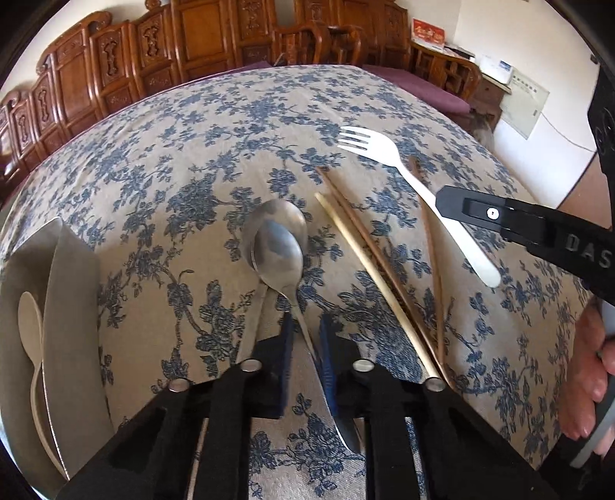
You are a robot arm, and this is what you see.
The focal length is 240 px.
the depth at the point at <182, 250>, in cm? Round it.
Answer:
About 15 cm
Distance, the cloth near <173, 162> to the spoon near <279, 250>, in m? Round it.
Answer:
About 0.17 m
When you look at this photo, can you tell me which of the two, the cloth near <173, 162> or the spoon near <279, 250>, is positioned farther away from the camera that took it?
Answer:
The cloth
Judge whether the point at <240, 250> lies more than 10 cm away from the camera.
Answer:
Yes
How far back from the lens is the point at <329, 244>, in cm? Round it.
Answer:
About 16 cm
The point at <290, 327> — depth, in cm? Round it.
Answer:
About 11 cm
